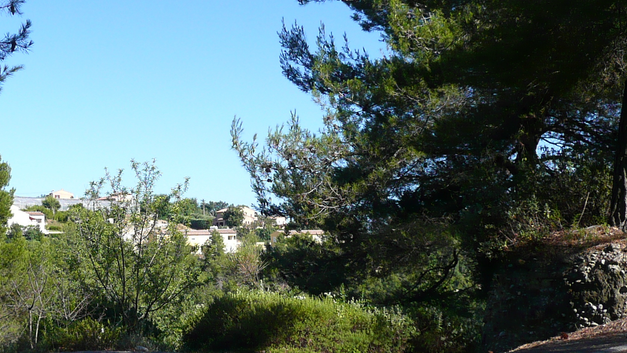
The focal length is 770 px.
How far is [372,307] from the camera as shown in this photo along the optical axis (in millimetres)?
15598

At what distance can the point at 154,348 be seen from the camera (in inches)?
502

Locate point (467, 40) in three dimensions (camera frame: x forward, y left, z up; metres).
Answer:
(12.14, -2.31, 2.08)

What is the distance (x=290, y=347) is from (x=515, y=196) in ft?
15.0

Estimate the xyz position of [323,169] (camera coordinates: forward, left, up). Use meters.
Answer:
(16.63, -0.17, 0.15)

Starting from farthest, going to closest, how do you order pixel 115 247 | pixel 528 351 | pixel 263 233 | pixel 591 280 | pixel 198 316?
pixel 263 233 → pixel 198 316 → pixel 115 247 → pixel 591 280 → pixel 528 351

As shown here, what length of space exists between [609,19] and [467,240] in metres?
4.33

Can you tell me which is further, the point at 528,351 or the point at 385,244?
the point at 385,244

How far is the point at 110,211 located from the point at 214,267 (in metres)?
15.2

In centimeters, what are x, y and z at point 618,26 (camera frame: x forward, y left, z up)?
(977, -360, 179)

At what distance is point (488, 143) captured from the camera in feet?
45.8

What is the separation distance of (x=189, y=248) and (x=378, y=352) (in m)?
3.92

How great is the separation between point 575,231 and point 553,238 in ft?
0.99

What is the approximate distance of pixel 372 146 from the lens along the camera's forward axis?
601 inches

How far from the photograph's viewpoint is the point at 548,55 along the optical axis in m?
10.3

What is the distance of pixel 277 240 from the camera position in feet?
62.9

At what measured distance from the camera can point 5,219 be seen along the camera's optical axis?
30867 millimetres

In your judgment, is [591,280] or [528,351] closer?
[528,351]

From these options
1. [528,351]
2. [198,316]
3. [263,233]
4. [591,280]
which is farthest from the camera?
[263,233]

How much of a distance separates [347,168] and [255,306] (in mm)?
3492

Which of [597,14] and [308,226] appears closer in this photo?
[597,14]

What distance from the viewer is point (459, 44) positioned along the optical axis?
1203 cm

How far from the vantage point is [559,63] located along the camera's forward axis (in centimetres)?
1052
